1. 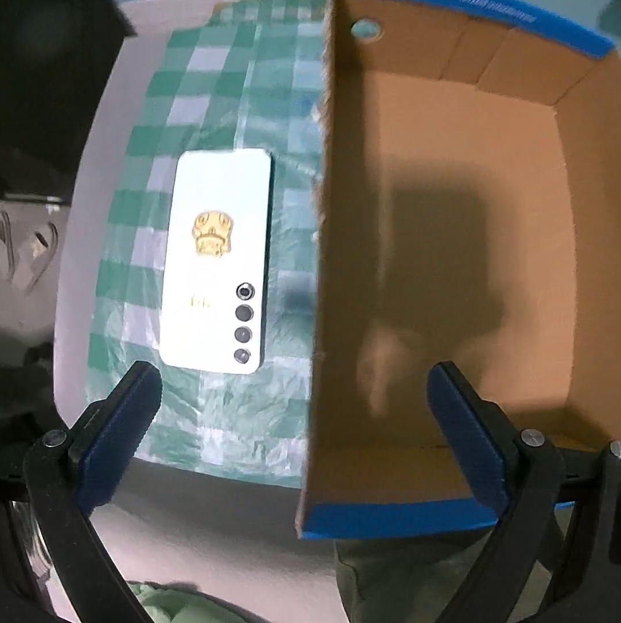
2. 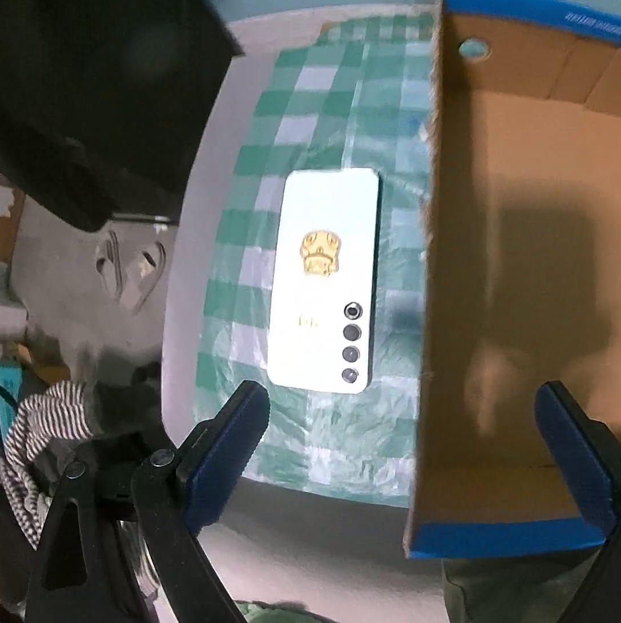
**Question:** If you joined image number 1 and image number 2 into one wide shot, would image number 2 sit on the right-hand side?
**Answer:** No

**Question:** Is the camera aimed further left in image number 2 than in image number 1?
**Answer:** Yes

